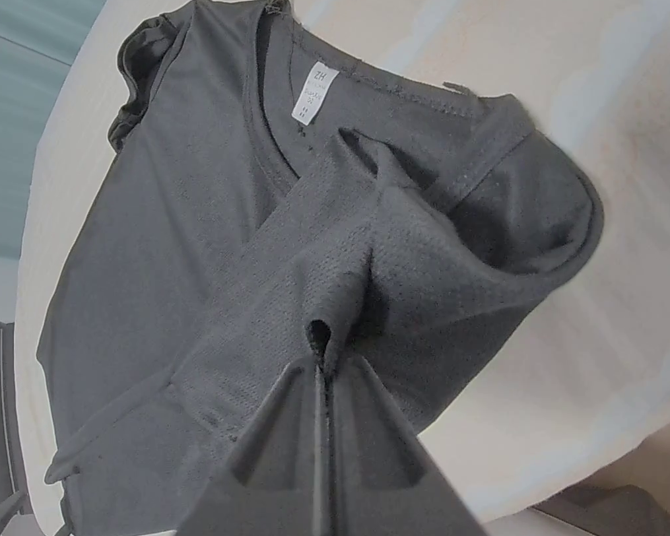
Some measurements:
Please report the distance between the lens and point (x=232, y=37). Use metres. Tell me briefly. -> In camera coordinates, point (x=232, y=37) has a depth of 0.197 m.
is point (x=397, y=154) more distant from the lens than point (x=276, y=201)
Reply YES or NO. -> NO
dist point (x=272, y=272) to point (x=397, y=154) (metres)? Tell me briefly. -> A string stretched from point (x=272, y=272) to point (x=397, y=154) would measure 0.071 m.
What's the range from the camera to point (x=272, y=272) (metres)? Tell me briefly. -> Relative to the camera, point (x=272, y=272) sits at a depth of 0.146 m.
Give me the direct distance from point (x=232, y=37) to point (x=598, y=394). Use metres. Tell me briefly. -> Measured point to point, point (x=232, y=37) and point (x=598, y=394) are 0.273 m apart.
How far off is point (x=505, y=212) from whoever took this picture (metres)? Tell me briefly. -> Looking through the camera, point (x=505, y=212) is about 0.095 m away.
